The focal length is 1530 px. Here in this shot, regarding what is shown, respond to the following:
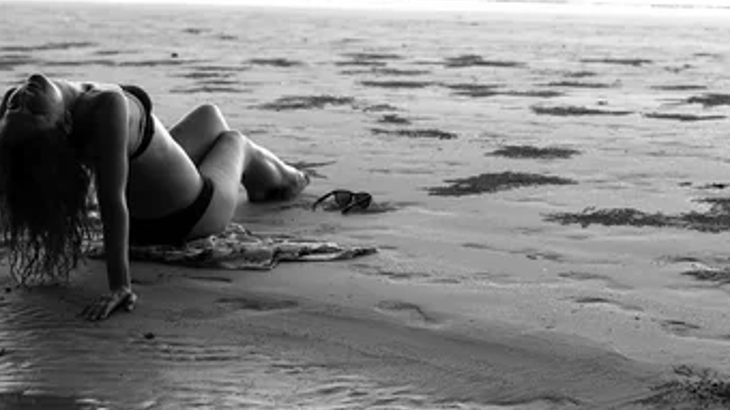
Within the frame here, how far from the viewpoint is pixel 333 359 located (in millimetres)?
5622

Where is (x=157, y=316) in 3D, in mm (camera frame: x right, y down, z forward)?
(-833, 448, 6166)

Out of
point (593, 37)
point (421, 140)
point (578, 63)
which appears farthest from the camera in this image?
point (593, 37)

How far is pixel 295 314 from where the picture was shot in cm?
616

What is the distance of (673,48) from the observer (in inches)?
677

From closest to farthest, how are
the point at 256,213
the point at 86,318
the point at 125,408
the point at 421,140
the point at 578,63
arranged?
the point at 125,408 < the point at 86,318 < the point at 256,213 < the point at 421,140 < the point at 578,63

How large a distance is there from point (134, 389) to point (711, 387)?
1967mm

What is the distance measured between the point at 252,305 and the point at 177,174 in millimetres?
921

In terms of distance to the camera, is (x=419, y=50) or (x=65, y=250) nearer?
(x=65, y=250)

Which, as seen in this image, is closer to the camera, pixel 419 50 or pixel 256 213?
pixel 256 213

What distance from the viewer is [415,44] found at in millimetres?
17497

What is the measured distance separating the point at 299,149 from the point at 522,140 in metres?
1.53

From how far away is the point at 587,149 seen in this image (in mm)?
9968

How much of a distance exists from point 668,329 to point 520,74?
28.7 feet

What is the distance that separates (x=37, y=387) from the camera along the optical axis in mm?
5364

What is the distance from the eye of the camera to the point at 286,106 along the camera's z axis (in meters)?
12.0

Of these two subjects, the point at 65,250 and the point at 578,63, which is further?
the point at 578,63

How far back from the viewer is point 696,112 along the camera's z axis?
11722mm

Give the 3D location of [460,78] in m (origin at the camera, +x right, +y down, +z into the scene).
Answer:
(0.88, -1.16, 14.02)

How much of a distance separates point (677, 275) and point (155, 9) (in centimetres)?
1747

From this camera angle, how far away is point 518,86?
43.9 feet

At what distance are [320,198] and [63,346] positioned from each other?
2.53m

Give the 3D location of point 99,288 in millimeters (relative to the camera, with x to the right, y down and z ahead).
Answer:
(-1138, 359, 6578)
